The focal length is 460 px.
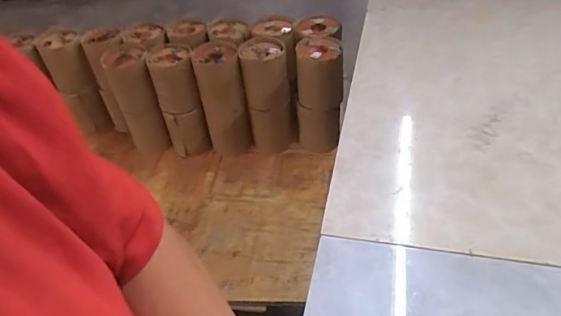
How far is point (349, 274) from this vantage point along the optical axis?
0.435m

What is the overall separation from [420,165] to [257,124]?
0.443 m

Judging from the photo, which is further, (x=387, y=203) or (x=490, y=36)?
(x=490, y=36)

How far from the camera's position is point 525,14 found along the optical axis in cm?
76.0

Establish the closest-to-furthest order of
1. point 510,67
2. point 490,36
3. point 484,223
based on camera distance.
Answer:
1. point 484,223
2. point 510,67
3. point 490,36

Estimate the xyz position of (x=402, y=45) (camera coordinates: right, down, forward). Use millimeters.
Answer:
(191, -175, 722)

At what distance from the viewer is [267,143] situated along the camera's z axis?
945mm

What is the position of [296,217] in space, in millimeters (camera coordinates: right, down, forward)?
(28, 106, 824)

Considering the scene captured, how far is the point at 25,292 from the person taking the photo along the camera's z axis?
0.210 m

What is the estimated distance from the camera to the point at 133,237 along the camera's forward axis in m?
0.321

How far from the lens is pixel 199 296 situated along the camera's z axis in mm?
331

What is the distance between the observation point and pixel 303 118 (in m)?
0.897

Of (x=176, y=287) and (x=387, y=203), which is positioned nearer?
(x=176, y=287)

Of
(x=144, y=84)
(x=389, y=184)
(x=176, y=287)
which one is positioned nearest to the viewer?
(x=176, y=287)

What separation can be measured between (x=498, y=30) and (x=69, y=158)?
69.3 centimetres

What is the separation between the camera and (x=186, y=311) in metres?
0.321

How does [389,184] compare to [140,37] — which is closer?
[389,184]

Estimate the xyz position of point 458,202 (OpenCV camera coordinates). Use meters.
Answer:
(0.185, 0.047, 0.481)

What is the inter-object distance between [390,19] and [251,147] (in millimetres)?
369

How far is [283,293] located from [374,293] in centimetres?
32.1

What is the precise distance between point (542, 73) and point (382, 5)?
30.7 cm

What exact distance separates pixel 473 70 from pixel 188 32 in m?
0.554

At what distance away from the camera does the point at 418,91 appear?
2.091 feet
